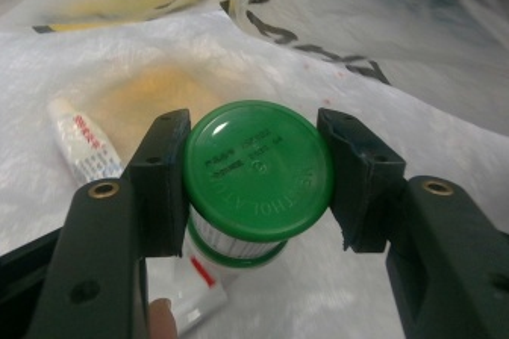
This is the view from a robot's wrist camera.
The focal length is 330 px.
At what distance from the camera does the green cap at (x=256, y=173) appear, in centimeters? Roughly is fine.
8 cm
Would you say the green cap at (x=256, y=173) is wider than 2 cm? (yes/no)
yes
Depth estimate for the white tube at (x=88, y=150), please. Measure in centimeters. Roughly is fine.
16 cm
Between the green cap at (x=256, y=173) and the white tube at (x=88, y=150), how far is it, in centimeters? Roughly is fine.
11 cm
